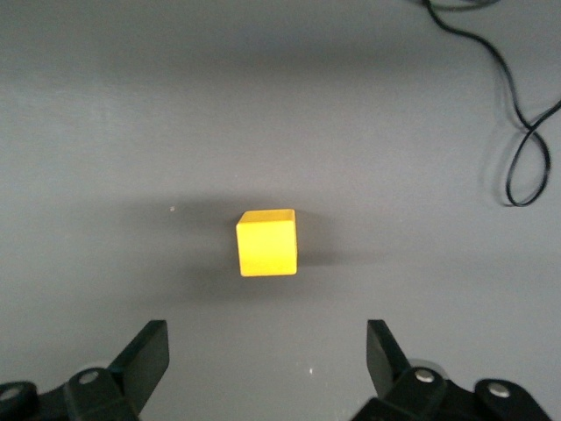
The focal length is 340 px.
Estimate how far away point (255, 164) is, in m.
0.332
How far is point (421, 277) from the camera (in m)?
0.349
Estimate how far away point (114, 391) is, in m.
0.096
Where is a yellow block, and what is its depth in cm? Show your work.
Location: (267, 249)
Edges: (238, 244), (296, 241)
Size in the image = √((296 − 238)² + (244 − 241)²) = 58 px
Actual size ≈ 5.1 cm
Distance = focal length × actual size / size in the image = 340 × 5.1 / 58 = 29.9 cm
